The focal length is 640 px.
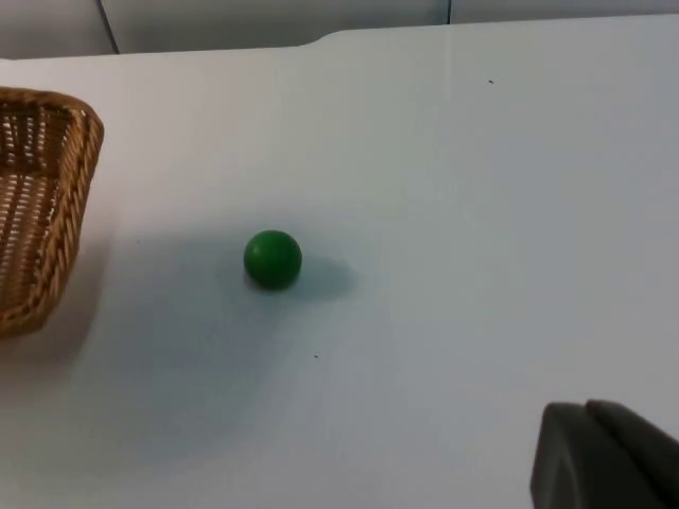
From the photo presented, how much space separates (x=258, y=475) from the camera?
0.40 meters

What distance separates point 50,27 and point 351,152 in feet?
1.38

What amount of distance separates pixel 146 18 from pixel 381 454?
1.937 feet

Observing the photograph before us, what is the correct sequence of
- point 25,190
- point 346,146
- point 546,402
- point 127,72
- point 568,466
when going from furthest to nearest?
point 127,72, point 346,146, point 25,190, point 546,402, point 568,466

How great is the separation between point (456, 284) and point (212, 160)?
0.27m

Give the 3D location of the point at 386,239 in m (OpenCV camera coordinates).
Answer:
(0.040, -0.028, 0.529)

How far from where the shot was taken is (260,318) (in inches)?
18.99

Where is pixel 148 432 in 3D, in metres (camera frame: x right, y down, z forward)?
(-0.125, 0.104, 0.427)

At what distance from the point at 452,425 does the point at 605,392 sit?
0.339ft

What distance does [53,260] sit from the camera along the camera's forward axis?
1.311ft

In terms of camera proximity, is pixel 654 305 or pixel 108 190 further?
pixel 108 190

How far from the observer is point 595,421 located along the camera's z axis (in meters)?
0.11

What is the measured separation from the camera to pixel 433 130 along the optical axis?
620 mm

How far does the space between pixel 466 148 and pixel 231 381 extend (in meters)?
0.31

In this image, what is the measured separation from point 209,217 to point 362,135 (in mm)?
171

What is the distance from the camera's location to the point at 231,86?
2.261 feet

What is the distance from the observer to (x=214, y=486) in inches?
15.72

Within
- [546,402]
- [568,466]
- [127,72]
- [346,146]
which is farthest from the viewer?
[127,72]

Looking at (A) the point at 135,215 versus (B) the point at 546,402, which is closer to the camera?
(B) the point at 546,402

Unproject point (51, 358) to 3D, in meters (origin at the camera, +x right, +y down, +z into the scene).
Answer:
(-0.207, 0.062, 0.470)

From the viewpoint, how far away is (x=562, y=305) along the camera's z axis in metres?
0.47

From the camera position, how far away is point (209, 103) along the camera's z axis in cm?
67.1

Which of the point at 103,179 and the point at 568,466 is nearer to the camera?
the point at 568,466
